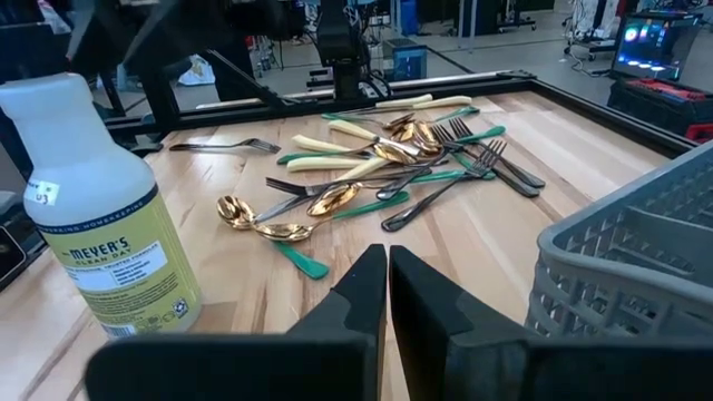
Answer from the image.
up or down, gripper frame, gripper line to the smooth green handle at (x=308, y=265), how far
In millimeters, please. Reply in plain English.
Answer: Around 114 mm down, I think.
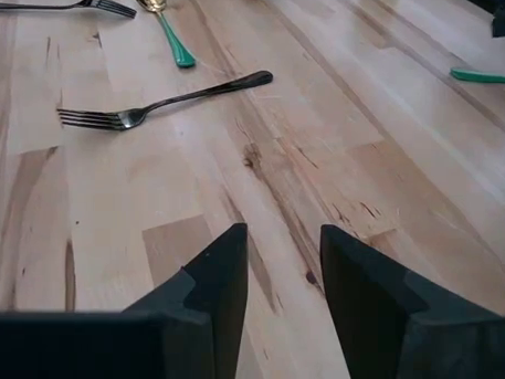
up or down, gripper frame, gripper line to the green handle at (x=183, y=59), how far
In millimeters, please. Reply in plain English.
Answer: Around 40 mm up, I think.
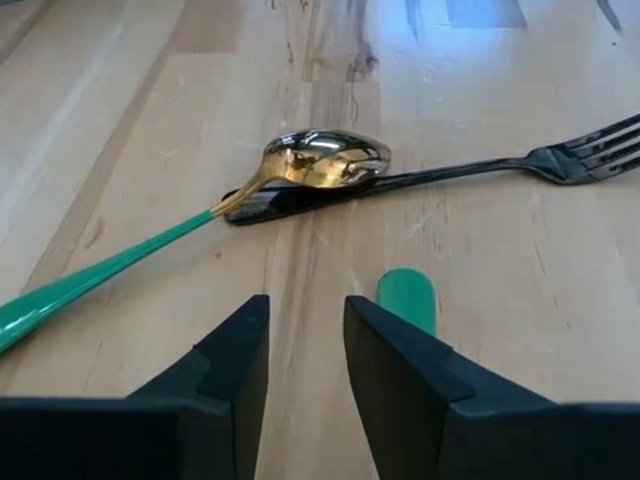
up or down, gripper frame, gripper line to the dark fork at (x=578, y=162), how far
In millimeters, please. Reply in plain English.
Answer: Around 25 mm up, I think.
